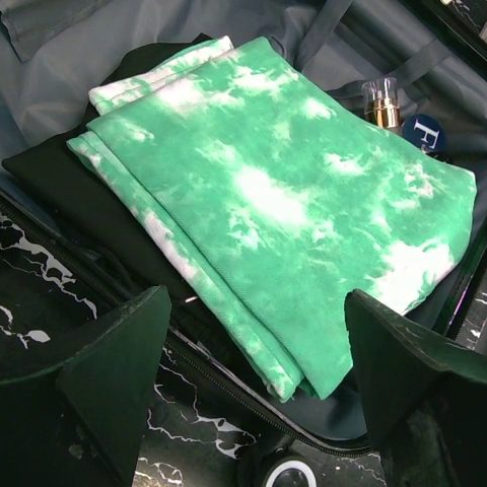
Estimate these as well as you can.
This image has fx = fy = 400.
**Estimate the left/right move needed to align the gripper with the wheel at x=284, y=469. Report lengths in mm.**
The lateral move that lines the hand up with the wheel at x=284, y=469 is 21 millimeters to the right.

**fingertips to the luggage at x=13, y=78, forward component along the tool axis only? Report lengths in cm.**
Depth-wise, along the approach, the luggage at x=13, y=78 lies in front of the fingers by 22.1 centimeters.

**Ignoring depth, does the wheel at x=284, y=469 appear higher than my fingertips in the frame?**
No.

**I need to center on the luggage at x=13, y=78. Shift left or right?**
For alignment with the luggage at x=13, y=78, the direction of travel is left.

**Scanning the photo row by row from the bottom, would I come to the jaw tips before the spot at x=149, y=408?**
No.

